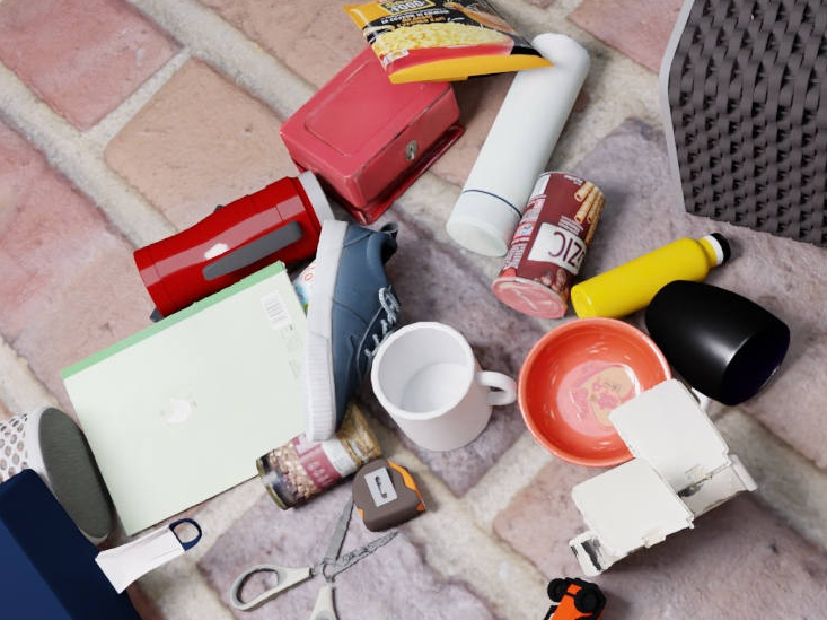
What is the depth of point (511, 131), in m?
0.993
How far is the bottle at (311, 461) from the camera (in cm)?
95.6
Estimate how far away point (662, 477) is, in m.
0.735
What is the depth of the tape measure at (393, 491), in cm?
93.1
